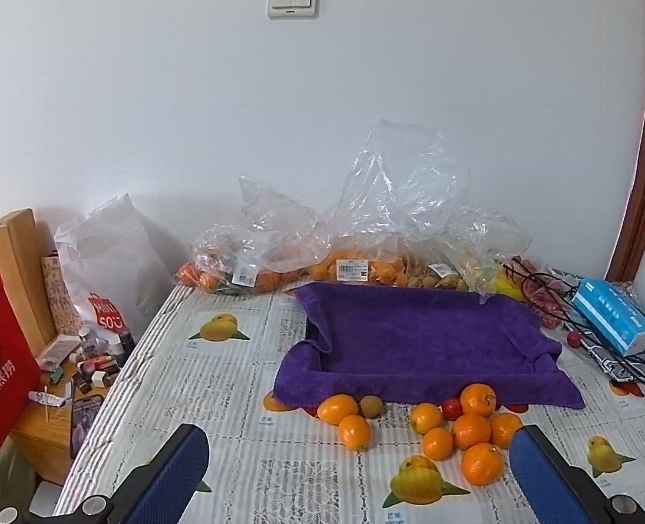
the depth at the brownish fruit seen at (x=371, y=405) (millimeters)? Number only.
364
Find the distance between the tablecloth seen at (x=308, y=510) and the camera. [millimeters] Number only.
261
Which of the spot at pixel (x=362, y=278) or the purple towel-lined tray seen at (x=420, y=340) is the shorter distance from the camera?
purple towel-lined tray seen at (x=420, y=340)
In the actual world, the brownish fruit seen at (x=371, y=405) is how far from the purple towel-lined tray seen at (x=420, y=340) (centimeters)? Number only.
16.1
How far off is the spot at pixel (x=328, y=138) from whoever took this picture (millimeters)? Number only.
651
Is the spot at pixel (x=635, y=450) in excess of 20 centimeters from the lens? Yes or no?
Yes
